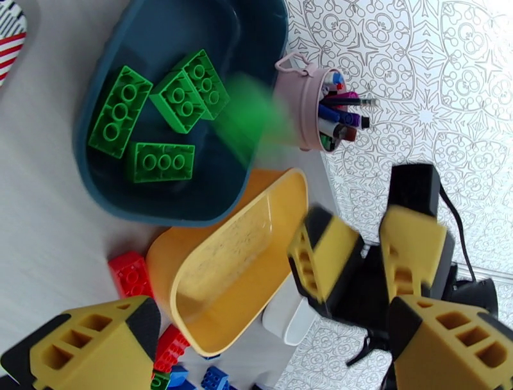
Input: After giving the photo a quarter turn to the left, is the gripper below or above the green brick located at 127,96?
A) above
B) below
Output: A) above
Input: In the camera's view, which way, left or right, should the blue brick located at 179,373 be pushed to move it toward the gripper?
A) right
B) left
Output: A) right
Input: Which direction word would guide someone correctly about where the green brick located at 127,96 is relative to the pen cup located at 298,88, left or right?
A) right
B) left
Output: B) left
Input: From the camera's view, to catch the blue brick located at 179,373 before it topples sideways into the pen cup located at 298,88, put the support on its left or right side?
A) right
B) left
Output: A) right
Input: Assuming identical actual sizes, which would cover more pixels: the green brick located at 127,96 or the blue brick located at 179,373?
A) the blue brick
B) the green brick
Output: B) the green brick
